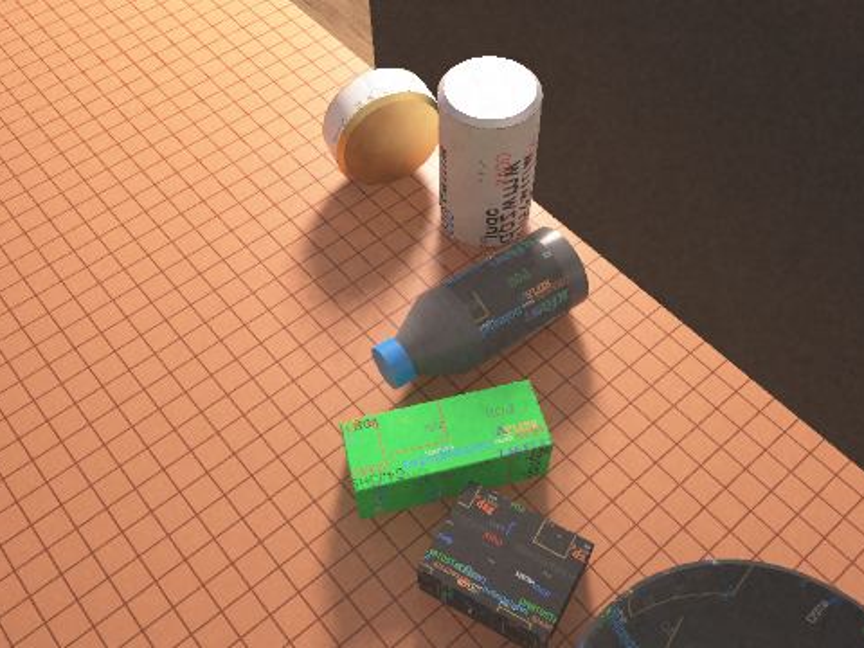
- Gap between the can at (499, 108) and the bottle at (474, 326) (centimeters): 2.3
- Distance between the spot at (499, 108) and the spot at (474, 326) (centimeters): 13.5
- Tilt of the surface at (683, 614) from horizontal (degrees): 58
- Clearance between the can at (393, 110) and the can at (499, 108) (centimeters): 2.5
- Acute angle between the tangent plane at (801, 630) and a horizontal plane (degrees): 61
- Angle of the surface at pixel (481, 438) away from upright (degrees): 90
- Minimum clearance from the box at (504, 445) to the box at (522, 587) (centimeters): 0.6
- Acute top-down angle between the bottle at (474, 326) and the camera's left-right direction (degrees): 35
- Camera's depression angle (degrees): 56
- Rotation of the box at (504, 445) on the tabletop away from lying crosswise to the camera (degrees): 14
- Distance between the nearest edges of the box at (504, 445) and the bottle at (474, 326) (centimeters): 2.2
